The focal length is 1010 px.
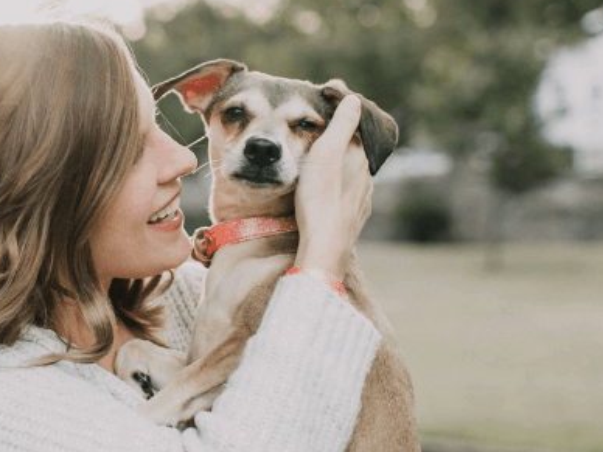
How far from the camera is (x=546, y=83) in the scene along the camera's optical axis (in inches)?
1015

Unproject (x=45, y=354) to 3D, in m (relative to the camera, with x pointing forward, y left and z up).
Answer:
(1.71, 0.45, -0.23)

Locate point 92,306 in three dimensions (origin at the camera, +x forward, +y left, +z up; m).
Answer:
(1.88, 0.40, -0.15)

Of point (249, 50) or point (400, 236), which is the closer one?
point (400, 236)

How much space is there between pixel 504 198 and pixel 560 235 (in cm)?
273

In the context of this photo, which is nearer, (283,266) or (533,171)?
(283,266)

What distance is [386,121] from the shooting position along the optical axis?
2.28 metres

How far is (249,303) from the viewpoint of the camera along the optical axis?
215 centimetres

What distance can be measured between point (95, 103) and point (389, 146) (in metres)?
0.74

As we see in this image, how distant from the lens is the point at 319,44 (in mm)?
31925

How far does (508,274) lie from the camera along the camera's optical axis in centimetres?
2105

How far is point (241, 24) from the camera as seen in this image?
3566 centimetres

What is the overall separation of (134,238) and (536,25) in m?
31.5

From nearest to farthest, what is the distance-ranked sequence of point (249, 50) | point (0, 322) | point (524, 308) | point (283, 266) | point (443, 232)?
point (0, 322) → point (283, 266) → point (524, 308) → point (443, 232) → point (249, 50)

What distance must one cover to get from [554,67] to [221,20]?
1158 cm

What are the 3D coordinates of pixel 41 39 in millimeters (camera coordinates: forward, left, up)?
(1739, 457, 329)

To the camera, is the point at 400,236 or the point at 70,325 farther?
the point at 400,236

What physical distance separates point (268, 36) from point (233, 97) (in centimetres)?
3369

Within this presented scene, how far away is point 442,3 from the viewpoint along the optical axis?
33.5m

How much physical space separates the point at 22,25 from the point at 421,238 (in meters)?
26.8

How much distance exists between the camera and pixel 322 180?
1.98m

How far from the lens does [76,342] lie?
194 cm

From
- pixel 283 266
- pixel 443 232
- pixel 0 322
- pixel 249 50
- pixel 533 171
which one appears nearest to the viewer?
pixel 0 322
